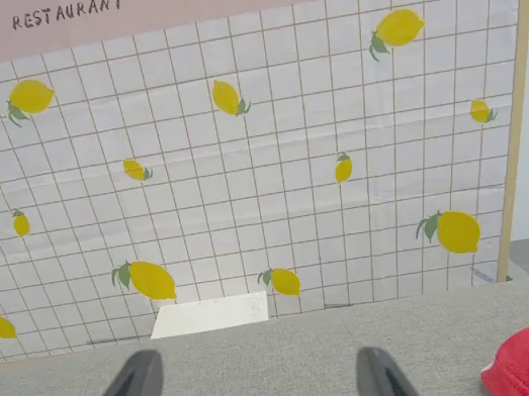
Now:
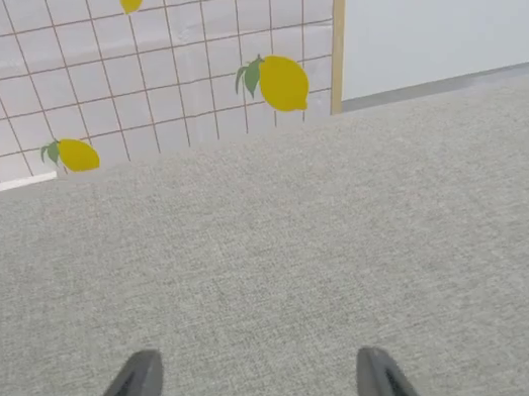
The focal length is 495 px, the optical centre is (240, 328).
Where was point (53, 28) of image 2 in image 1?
[284, 193]
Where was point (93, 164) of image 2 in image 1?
[295, 288]
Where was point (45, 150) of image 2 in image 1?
[261, 275]
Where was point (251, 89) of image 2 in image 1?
[429, 235]
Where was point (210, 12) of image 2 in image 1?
[402, 181]
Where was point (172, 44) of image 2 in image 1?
[369, 203]
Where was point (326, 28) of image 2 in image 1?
[498, 190]
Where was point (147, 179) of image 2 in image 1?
[383, 322]
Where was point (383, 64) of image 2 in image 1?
out of view
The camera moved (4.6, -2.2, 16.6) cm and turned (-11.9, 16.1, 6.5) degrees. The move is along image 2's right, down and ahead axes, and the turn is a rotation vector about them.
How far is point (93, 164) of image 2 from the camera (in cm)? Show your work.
In image 1: (295, 288)
Lens distortion: small
With the camera's turn undone = (295, 288) rotated by (11.9, -16.1, -6.5) degrees = (143, 182)
Shift in x = 143 − 93 = 50 px
Pixels from centre = 143 − 240 = -97 px
Depth = (focal length × move right − pixels from centre × move ahead) ÷ shift = (495 × 4.6 − (-97) × 16.6) ÷ 50 = (2277 − (-1610.2)) ÷ 50 = 3887.2 ÷ 50 = 77.7 cm
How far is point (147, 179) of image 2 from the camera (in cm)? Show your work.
In image 1: (383, 322)
Lens distortion: small
With the camera's turn undone = (383, 322) rotated by (11.9, -16.1, -6.5) degrees = (234, 211)
Shift in x = 234 − 147 = 87 px
Pixels from centre = 234 − 240 = -6 px
Depth = (focal length × move right − pixels from centre × move ahead) ÷ shift = (495 × 4.6 − (-6) × 16.6) ÷ 87 = (2277 − (-99.6)) ÷ 87 = 2376.6 ÷ 87 = 27.3 cm
